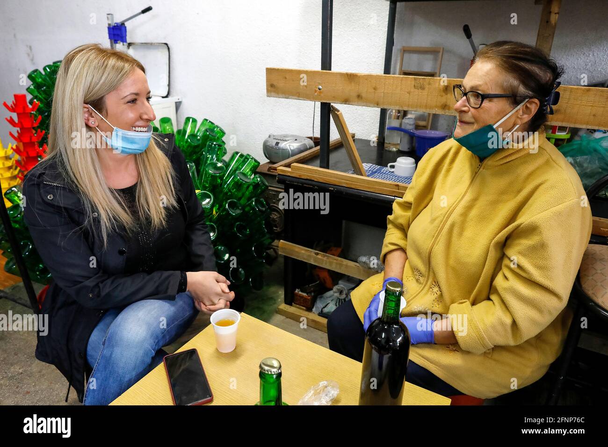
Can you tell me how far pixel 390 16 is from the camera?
7.43ft

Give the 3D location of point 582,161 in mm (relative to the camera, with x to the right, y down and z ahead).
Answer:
(1126, -253, 1627)

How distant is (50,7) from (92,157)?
10.4 ft

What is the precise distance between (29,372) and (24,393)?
14cm

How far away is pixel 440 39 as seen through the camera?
222cm

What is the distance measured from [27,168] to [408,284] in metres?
2.14

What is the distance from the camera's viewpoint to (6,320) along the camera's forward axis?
7.32 ft

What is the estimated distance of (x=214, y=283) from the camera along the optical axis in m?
1.39

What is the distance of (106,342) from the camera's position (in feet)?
4.10

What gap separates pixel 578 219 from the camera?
3.47 ft

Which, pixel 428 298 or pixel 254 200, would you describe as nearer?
pixel 428 298

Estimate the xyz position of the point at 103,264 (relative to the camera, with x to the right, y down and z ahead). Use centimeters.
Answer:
(-66, 14, 133)

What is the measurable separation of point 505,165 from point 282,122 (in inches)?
76.3

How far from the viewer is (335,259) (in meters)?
2.04

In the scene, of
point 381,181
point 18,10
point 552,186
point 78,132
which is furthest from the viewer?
point 18,10

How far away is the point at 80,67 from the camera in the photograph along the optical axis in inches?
49.5

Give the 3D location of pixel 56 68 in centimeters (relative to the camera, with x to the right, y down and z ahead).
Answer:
(-126, -79, 205)

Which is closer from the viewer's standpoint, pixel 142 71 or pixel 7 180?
pixel 142 71

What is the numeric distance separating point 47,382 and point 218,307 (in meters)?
1.06

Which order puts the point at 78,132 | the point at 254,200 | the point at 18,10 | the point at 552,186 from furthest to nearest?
the point at 18,10, the point at 254,200, the point at 78,132, the point at 552,186

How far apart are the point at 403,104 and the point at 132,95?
96 centimetres

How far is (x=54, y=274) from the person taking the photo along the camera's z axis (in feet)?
4.18

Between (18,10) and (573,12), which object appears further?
(18,10)
